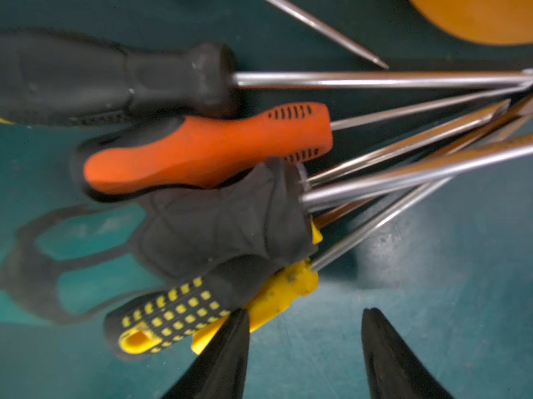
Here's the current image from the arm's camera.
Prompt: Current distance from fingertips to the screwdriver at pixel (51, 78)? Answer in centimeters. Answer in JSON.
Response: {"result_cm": 11.0}

